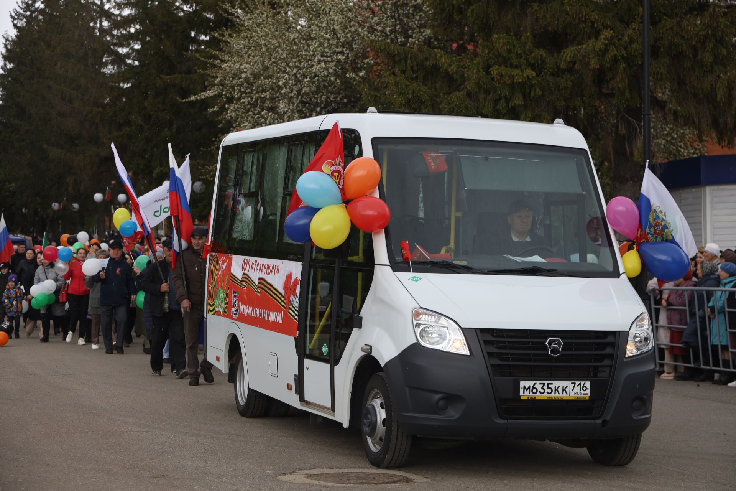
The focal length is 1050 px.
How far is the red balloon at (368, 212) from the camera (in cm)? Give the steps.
Edges: (348, 214), (390, 214)
True size ≈ 30.9 cm
Size in pixels = 390 - 348 = 42 px
Distance from the camera = focal length * true size / size in pixels = 1050 * 30.9 / 42 = 772.5 cm
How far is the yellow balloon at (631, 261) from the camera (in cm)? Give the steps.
Edges: (629, 250), (635, 276)
True size ≈ 22.6 cm
Size in pixels = sqrt((635 - 629)^2 + (276 - 250)^2) = 27 px
Distance from the camera = focal length * true size / size in pixels = 1050 * 22.6 / 27 = 878.9 cm
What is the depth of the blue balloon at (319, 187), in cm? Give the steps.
Edges: (296, 189), (339, 189)
True size ≈ 33.8 cm
Size in pixels = 339 - 296 = 43 px
Distance from the camera = focal length * true size / size in pixels = 1050 * 33.8 / 43 = 825.3 cm
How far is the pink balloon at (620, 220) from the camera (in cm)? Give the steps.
Edges: (627, 197), (627, 238)
True size ≈ 33.7 cm
Size in pixels = 238 - 197 = 41 px
Distance from the camera = focal length * true size / size in pixels = 1050 * 33.7 / 41 = 863.0 cm
